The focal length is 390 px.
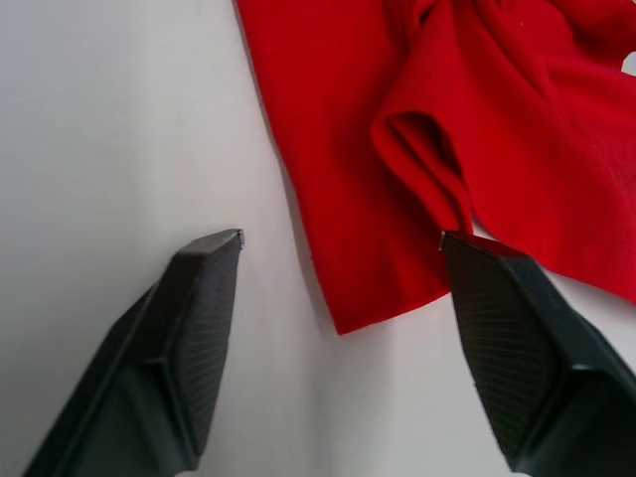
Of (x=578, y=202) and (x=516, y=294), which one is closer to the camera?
(x=516, y=294)

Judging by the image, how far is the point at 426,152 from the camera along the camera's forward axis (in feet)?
0.359

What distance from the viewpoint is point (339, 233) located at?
11.1 cm

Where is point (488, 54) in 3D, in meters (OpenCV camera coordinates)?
(0.064, -0.068, 0.144)

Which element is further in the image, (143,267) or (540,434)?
(143,267)

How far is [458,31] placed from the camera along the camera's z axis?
5.73 inches

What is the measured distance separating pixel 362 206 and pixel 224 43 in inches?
2.62

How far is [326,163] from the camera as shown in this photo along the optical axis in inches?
4.58

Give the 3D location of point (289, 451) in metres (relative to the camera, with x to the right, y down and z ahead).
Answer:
(-0.007, 0.054, 0.097)

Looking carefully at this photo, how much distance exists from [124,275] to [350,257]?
5.9 centimetres

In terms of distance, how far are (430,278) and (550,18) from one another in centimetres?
15.9

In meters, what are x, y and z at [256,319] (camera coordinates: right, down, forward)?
(-0.016, 0.022, 0.102)

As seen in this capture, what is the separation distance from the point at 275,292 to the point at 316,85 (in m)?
0.068

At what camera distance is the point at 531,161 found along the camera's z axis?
0.476 feet

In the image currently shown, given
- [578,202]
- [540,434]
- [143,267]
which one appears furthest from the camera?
[578,202]

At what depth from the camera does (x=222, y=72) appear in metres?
0.117

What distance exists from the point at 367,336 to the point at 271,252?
36mm

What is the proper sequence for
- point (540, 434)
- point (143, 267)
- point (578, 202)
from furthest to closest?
1. point (578, 202)
2. point (143, 267)
3. point (540, 434)

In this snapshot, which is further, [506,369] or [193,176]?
[193,176]

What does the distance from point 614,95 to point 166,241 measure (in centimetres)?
21.2

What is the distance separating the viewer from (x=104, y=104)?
103 mm

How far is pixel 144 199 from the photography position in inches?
3.96

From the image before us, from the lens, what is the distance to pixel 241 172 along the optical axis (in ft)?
0.365
